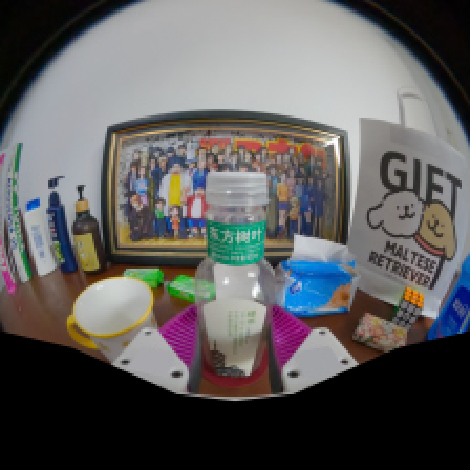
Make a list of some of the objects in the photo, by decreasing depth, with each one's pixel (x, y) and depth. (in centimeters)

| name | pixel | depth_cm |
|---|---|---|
| framed picture | [156, 168] | 35.6 |
| green small packet | [154, 278] | 31.3 |
| green small packet | [183, 286] | 29.1 |
| brown pump bottle | [84, 229] | 28.2 |
| blue tissue pack | [309, 288] | 24.9 |
| white yellow mug | [110, 313] | 16.5 |

